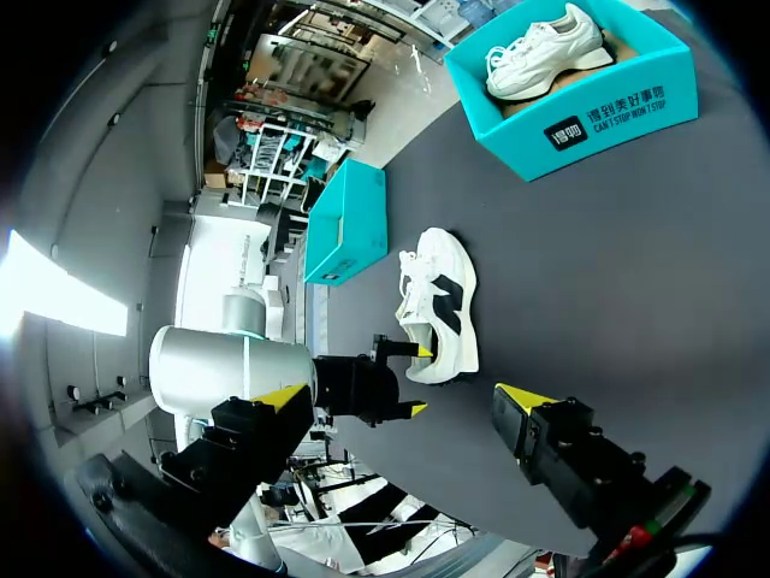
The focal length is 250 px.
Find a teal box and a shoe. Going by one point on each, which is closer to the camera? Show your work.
Teal box: at (349, 216), depth ≈ 63.2 cm
Shoe: at (434, 312), depth ≈ 39.7 cm
Compare the depths: 39.7 < 63.2
Closer: shoe
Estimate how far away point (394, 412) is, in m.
0.285
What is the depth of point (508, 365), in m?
0.372
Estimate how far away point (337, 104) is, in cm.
285.9
